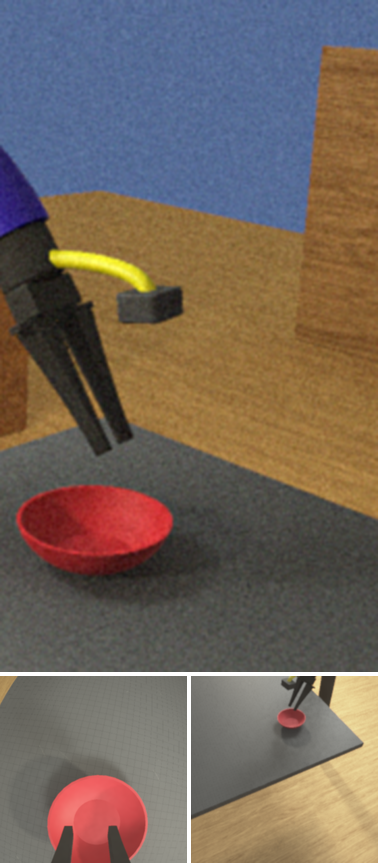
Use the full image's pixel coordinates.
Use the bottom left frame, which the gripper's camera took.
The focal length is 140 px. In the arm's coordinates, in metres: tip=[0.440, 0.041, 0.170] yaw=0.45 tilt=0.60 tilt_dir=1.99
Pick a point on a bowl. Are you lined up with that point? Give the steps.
Bowl: at (93, 818)
Going straight down, the gripper lands at: (89, 816)
Offset right in the picture ≈ 0.007 m
Offset up in the picture ≈ -0.003 m
Picture right, in the arm's axes = (cos(yaw), sin(yaw)) = (cos(0.45), sin(0.45)) = (0.900, 0.435)
Picture up, in the arm's axes = (-sin(yaw), cos(yaw)) = (-0.435, 0.900)
Move = offset right × picture right + offset up × picture up = 0.007 × (0.900, 0.435) + (-0.003) × (-0.435, 0.900) = (0.008, 0.000) m
Goal = tip + move = (0.440, 0.041) + (0.008, 0.000) = (0.448, 0.041) m
Length of the move = √(0.008² + 0.000²) = 0.008 m
Lined up (within 0.02 m)? 0.008 < 0.02, so yes
